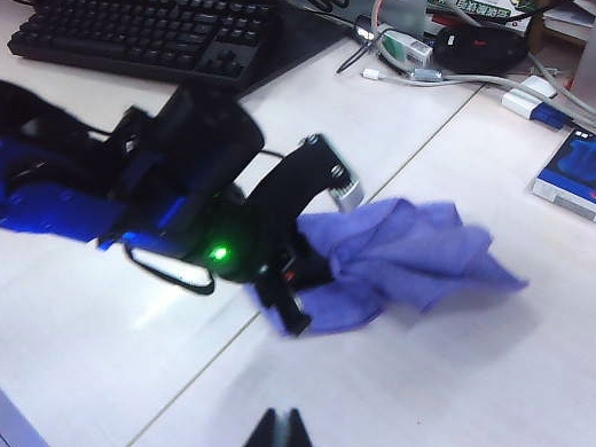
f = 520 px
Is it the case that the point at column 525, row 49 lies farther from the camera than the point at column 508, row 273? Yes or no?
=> Yes
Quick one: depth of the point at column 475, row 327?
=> About 17.2 inches
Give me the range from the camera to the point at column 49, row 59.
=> About 28.8 inches
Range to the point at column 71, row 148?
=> About 12.0 inches
